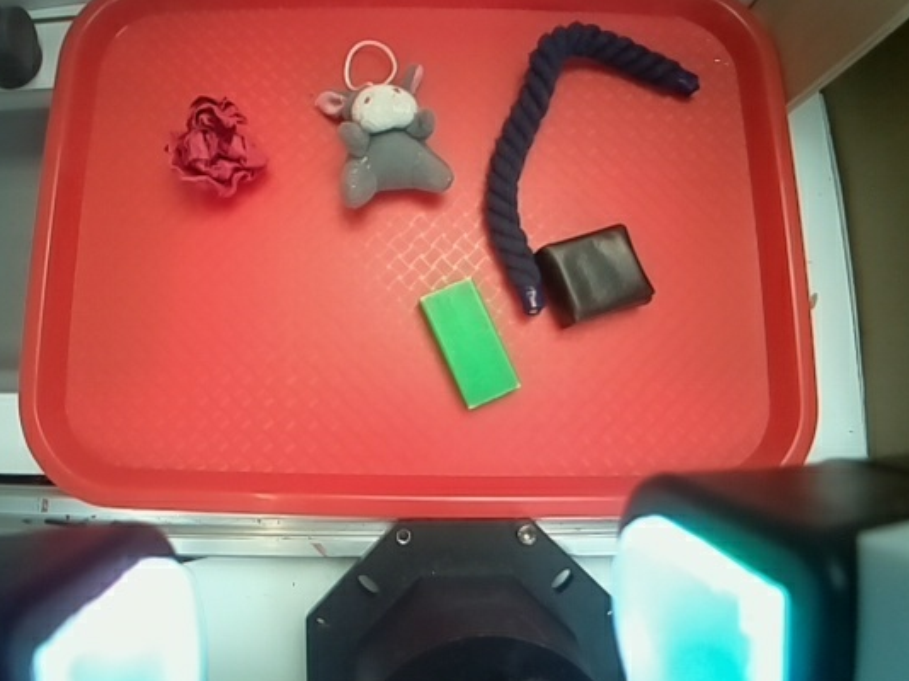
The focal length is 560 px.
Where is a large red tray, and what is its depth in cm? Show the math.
Location: (239, 409)
Endpoints: (34, 241), (800, 241)
Size in the image = 800 - 34 = 766 px
True size: about 41.4 cm
Depth = focal length * true size / size in the image = 560 * 41.4 / 766 = 30.3 cm
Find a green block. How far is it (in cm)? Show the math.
Location: (470, 346)
Endpoints: (444, 288), (496, 399)
Size in the image = sqrt((496 - 444)^2 + (399 - 288)^2) = 123 px
True size: about 6.2 cm
Depth = focal length * true size / size in the image = 560 * 6.2 / 123 = 28.2 cm
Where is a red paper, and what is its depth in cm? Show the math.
Location: (215, 147)
Endpoints: (184, 127), (263, 173)
Size in the image = sqrt((263 - 184)^2 + (173 - 127)^2) = 91 px
True size: about 4.3 cm
Depth = focal length * true size / size in the image = 560 * 4.3 / 91 = 26.5 cm
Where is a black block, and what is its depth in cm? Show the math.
Location: (594, 273)
Endpoints: (548, 288), (638, 262)
Size in the image = sqrt((638 - 548)^2 + (288 - 262)^2) = 94 px
True size: about 4.8 cm
Depth = focal length * true size / size in the image = 560 * 4.8 / 94 = 28.6 cm
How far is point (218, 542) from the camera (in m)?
0.286
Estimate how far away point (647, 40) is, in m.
0.320
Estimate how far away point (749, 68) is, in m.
0.313
